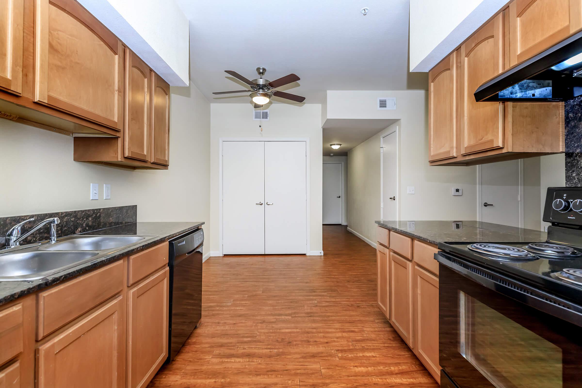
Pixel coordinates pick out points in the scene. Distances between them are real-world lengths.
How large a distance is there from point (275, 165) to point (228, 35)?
7.67ft

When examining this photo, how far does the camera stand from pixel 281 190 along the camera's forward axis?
470 centimetres

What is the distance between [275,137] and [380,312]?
3.19 meters

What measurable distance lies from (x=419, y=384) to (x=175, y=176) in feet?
10.2

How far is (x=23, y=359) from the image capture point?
75 centimetres

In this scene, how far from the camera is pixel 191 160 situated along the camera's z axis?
384cm

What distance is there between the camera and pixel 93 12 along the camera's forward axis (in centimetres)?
143

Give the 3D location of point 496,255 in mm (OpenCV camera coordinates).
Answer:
(809, 244, 1056)

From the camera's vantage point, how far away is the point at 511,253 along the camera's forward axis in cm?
108

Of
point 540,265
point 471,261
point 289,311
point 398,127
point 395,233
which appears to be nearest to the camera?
point 540,265

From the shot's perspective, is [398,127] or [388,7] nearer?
[388,7]

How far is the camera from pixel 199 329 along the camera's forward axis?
2.18m

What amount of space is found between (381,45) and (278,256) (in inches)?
135

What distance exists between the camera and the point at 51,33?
1.17 metres

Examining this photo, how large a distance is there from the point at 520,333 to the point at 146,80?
2.51m

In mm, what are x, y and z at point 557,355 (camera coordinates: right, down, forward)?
(760, 461, 764)

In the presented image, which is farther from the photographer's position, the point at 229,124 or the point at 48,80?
the point at 229,124

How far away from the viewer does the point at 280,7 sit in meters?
2.23

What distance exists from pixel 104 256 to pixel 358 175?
608 cm

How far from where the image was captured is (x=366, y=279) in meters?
3.43

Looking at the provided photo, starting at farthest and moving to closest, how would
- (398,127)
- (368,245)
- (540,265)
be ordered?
1. (368,245)
2. (398,127)
3. (540,265)

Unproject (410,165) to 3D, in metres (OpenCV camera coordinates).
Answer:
(1.79, -0.44, 4.03)

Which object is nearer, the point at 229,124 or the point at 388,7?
the point at 388,7
